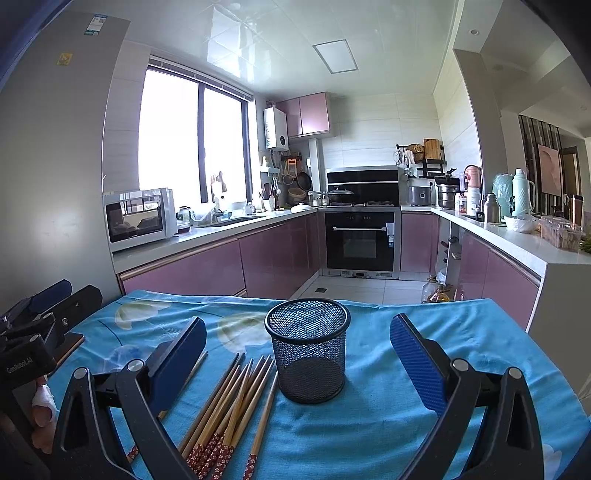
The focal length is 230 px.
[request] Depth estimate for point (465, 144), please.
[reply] 4.4ft
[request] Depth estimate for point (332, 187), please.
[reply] 8.7ft
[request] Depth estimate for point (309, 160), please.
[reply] 9.0ft
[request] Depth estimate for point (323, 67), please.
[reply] 5.4ft
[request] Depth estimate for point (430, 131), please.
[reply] 6.8ft
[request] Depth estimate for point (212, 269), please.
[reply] 3.4ft
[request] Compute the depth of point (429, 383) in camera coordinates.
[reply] 0.2ft
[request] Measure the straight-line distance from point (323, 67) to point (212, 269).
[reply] 6.9ft
